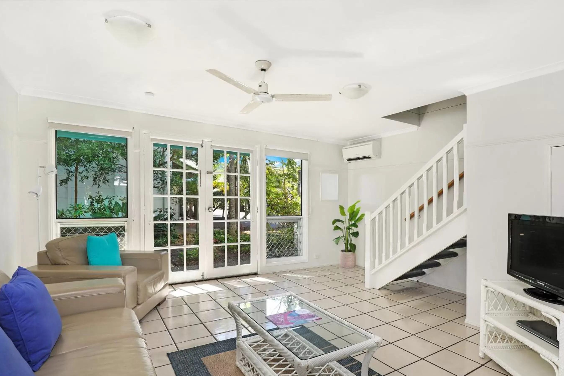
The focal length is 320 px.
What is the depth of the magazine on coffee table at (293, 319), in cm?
220.7
